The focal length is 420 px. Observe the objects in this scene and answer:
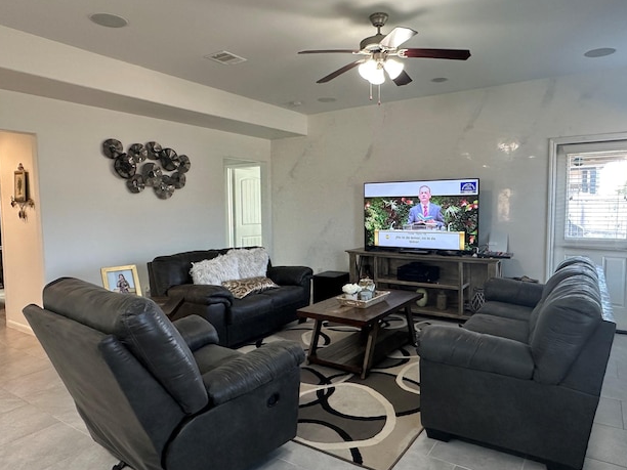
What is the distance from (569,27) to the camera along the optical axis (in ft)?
10.4

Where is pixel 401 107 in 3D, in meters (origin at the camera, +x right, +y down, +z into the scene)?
(1.14, -1.67, 5.48)

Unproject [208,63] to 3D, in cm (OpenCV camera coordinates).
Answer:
(-98, -160, 396)

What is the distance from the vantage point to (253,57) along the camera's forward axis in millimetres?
3817

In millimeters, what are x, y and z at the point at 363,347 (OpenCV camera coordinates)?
(445, 1008, 3774)

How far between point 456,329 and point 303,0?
7.50 ft

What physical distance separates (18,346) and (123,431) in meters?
3.18

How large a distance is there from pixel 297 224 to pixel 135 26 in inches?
152

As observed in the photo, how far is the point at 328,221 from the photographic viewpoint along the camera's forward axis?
6270 millimetres

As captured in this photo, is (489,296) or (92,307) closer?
(92,307)

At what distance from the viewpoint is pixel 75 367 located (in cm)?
175

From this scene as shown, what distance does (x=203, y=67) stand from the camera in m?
4.05

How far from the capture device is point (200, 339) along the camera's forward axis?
2.64 meters

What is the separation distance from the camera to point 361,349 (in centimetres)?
373

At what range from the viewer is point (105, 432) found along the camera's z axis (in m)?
2.07

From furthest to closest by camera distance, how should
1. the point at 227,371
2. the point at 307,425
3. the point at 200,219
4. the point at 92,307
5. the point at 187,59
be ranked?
the point at 200,219
the point at 187,59
the point at 307,425
the point at 227,371
the point at 92,307

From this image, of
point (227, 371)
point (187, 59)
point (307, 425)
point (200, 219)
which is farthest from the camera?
point (200, 219)

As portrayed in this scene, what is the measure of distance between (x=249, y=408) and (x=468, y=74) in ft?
12.8

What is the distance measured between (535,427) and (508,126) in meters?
3.66

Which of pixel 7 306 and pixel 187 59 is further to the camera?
pixel 7 306

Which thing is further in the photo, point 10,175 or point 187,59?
point 10,175

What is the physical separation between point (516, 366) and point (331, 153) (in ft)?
14.7

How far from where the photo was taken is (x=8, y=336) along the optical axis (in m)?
4.56
